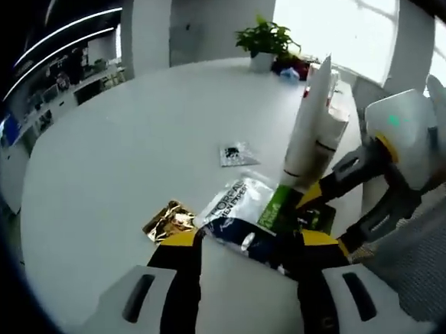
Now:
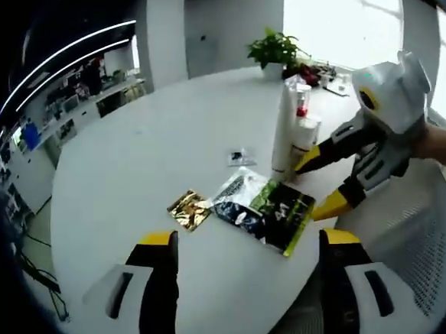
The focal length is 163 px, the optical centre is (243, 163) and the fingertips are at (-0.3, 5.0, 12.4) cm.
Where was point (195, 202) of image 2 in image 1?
[180, 219]
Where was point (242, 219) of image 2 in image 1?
[249, 242]
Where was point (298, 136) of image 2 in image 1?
[325, 131]
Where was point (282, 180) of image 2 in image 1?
[296, 186]
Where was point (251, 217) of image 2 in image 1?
[261, 238]
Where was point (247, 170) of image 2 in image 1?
[249, 173]
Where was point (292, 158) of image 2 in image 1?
[313, 159]
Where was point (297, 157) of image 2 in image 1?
[318, 157]
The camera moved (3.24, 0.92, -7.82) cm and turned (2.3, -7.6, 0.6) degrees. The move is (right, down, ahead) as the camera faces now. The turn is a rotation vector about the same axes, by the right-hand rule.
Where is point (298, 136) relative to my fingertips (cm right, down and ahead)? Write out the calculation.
Same point in image 1: (325, 131)
Lens distortion: too large to triangulate
Depth by eye ≈ 23.2 cm
Right of the camera ≈ 8.3 cm
Down from the camera ≈ -4.0 cm
From the fingertips = (right, down, depth) - fingertips = (8.3, -4.0, 23.2) - (-0.3, 5.0, 12.4) = (8.6, -9.0, 10.8) cm
If I closed now, would that point be between the fingertips? no
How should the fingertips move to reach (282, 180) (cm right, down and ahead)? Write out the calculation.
Same point in image 1: (296, 186)
Lens distortion: small
Corrected for the turn = (296, 186) rotated by (-2.3, 7.6, -0.6) degrees = (322, 193)
Shift in x = 322 - 282 = 40 px
Pixels from centre = 322 - 243 = 79 px
Depth = (focal length · move right - pixels from centre · move ahead) / shift = (163 · 3.24 - 79 · (-7.82)) / 40 = (528.12 - (-617.78)) / 40 = 1145.9 / 40 = 28.6 cm
Right of the camera ≈ 7.1 cm
Down from the camera ≈ 3.2 cm
From the fingertips = (right, down, depth) - fingertips = (7.1, 3.2, 28.6) - (-0.3, 5.0, 12.4) = (7.4, -1.8, 16.2) cm
If I closed now, would that point be between the fingertips? no
